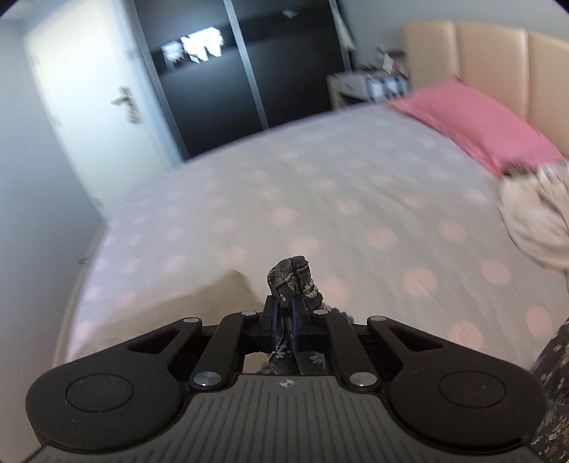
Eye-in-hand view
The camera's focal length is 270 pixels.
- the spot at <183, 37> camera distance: 152.2 centimeters
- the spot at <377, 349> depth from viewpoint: 8.1 centimeters
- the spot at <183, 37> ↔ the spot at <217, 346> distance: 236.4 centimeters
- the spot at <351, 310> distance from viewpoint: 43.7 centimeters
